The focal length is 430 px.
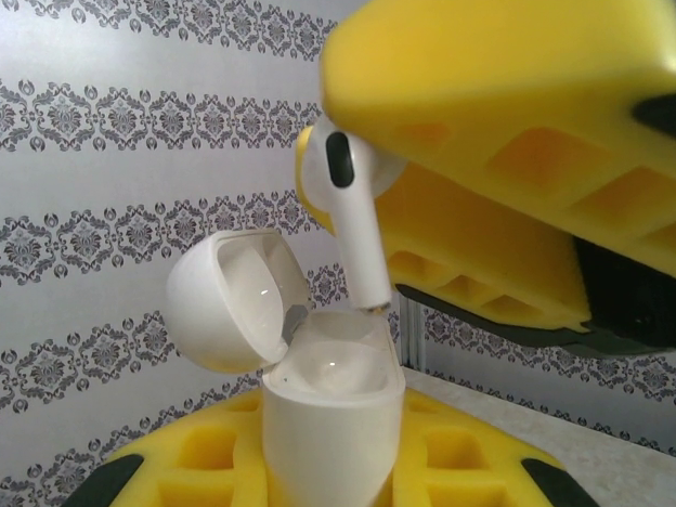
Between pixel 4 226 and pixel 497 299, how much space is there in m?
0.493

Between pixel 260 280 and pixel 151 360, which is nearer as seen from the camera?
pixel 260 280

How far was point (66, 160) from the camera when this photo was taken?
17.71 inches

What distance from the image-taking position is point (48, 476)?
0.459 meters

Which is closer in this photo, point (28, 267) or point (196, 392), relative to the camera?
point (28, 267)

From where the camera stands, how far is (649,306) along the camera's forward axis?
8.9 centimetres

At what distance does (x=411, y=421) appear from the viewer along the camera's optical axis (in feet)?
0.239

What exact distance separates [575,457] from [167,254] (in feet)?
1.975

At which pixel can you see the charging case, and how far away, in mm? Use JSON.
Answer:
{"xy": [335, 426], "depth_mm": 56}

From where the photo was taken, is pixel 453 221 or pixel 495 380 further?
pixel 495 380

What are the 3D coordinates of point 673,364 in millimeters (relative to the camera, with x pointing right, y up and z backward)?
(470, -156, -602)

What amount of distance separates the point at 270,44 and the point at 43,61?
300mm

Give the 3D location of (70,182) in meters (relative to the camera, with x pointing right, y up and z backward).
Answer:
(-0.292, 0.078, -0.455)

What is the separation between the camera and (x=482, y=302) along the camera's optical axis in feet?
0.301

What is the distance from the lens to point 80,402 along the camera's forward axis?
478 millimetres

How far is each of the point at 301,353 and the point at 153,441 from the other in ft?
0.088

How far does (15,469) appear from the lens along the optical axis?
0.438 metres

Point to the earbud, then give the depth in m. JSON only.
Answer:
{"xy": [356, 231], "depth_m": 0.056}

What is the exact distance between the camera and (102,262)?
0.484m
